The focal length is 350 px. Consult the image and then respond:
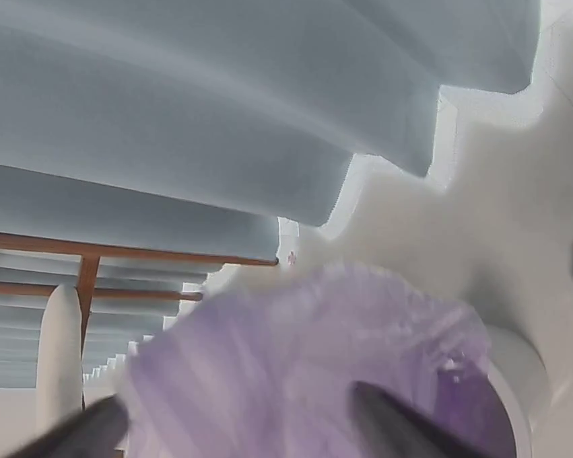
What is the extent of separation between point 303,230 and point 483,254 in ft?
1.176

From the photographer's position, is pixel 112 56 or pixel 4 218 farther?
pixel 4 218

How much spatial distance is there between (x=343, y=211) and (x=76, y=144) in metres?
0.454

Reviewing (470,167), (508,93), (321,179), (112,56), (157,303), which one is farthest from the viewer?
(157,303)

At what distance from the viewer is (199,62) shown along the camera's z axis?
0.253 meters

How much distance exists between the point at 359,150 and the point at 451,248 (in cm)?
19.1

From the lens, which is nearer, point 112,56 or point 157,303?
point 112,56

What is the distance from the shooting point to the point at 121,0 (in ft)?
0.678

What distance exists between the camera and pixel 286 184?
54.6 cm

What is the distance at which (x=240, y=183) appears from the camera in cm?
49.4

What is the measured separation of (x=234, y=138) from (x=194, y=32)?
0.214 metres

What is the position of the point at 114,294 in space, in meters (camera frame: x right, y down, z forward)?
(-0.432, 0.167, 0.809)

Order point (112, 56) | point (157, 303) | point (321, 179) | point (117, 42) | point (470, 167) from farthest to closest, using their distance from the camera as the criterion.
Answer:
point (157, 303) > point (321, 179) > point (470, 167) > point (112, 56) > point (117, 42)

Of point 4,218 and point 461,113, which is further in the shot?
point 461,113

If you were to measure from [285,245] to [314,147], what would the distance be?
0.259m

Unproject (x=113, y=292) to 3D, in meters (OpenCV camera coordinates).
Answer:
(-0.435, 0.162, 0.810)

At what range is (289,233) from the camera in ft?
2.413

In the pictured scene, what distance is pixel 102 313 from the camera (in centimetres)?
89.9

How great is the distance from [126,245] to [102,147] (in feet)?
0.699

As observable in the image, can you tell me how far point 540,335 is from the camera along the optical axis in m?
0.370

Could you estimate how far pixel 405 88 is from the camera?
0.425 m

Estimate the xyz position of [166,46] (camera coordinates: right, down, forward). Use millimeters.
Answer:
(-87, -138, 233)

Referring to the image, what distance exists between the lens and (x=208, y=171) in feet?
1.491
